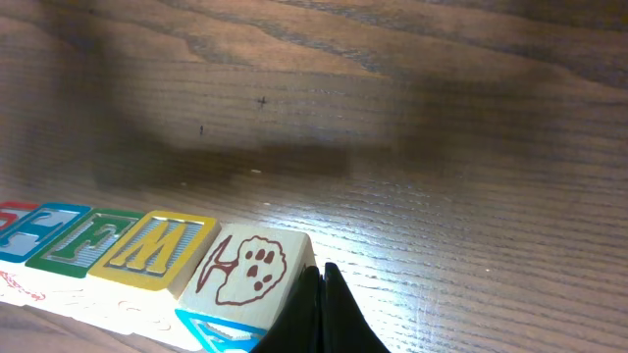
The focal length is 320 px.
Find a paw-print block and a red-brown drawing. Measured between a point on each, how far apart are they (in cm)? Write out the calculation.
Paw-print block: at (234, 295), depth ≈ 8.8 cm
Red-brown drawing: at (260, 264), depth ≈ 9.4 cm
Gap across the image ≈ 0.9 cm
Depth gap = 9.4 - 8.8 = 0.6 cm
Total distance = √(gap across the image² + depth gap²) = √(0.9² + 0.6²) = 1.1 cm
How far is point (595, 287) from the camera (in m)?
0.127
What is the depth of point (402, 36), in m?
0.139
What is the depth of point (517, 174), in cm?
13.2
